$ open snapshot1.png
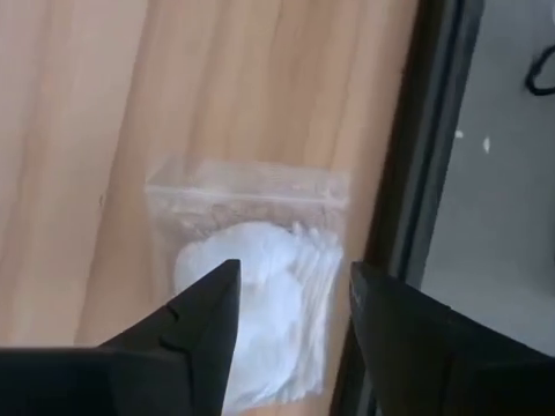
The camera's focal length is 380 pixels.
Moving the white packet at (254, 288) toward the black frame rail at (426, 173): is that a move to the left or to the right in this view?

Right.

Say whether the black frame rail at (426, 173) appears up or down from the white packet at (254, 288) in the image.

Up.

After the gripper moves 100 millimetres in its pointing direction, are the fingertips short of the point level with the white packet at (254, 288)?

No.

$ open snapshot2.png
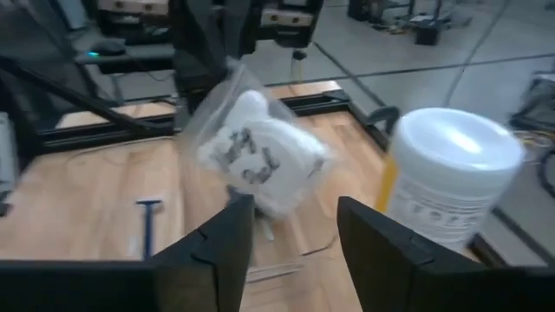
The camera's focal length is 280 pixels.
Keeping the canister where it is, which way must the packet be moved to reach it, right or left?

Right.

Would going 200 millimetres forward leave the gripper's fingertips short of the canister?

No.

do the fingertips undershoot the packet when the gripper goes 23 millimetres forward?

Yes.

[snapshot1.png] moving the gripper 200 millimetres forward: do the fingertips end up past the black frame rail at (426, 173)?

Yes.

